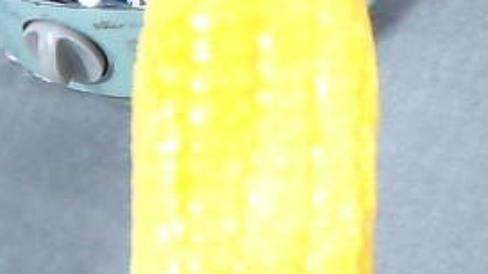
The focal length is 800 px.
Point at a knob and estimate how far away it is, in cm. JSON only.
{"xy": [65, 56], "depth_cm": 36.4}
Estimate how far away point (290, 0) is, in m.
0.112
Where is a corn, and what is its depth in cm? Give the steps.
Location: (256, 70)
Opposite edges: (133, 236), (370, 236)
Size in the image = 370 − 133 = 237 px
Actual size ≈ 3.3 cm
Depth = focal length × actual size / size in the image = 800 × 3.3 / 237 = 11.1 cm
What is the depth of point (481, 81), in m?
0.415
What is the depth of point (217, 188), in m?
0.108
